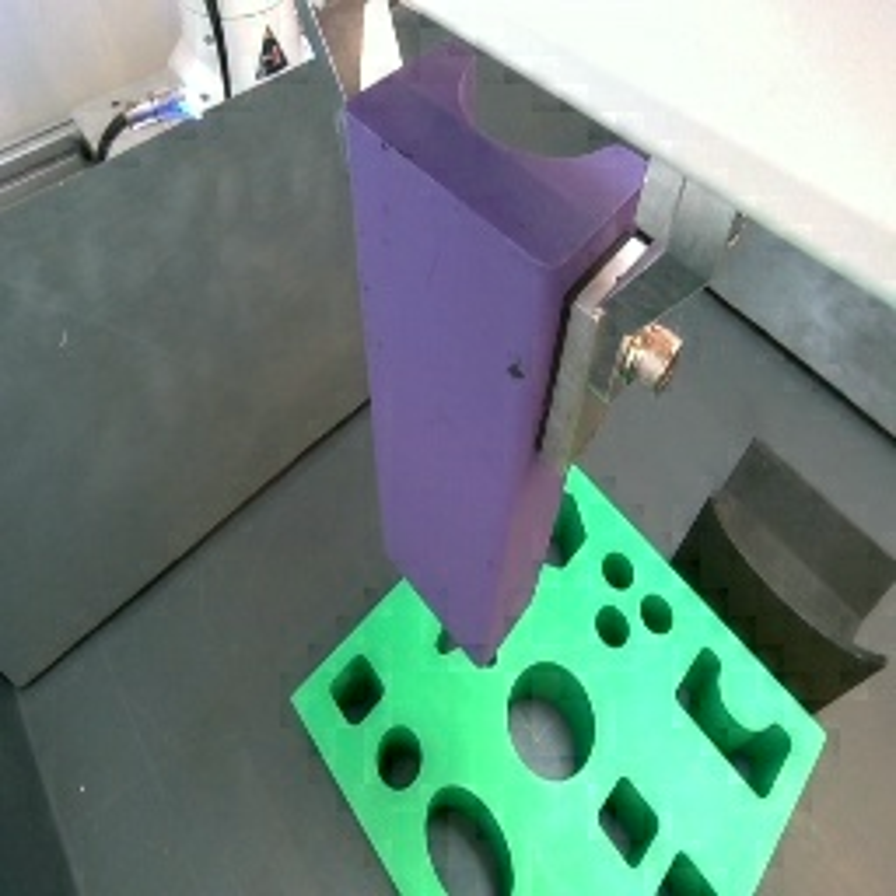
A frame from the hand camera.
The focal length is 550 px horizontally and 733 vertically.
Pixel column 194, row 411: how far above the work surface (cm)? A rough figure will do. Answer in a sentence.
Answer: It's 5cm up.
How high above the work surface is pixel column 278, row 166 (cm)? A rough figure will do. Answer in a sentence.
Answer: It's 12cm up.
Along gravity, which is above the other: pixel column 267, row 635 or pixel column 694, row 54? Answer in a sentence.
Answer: Pixel column 694, row 54 is higher.
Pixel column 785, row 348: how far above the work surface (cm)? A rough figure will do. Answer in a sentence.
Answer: Its height is 0cm.
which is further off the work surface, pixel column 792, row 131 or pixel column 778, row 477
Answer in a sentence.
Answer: It's pixel column 792, row 131.
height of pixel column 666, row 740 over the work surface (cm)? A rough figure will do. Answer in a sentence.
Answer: It's 5cm up.
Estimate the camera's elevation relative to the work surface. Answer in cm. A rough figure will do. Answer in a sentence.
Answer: It's 37cm up.
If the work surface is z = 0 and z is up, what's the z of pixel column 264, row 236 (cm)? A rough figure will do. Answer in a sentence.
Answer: It's 10cm up.
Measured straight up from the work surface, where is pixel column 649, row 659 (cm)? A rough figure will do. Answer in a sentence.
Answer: It's 5cm up.
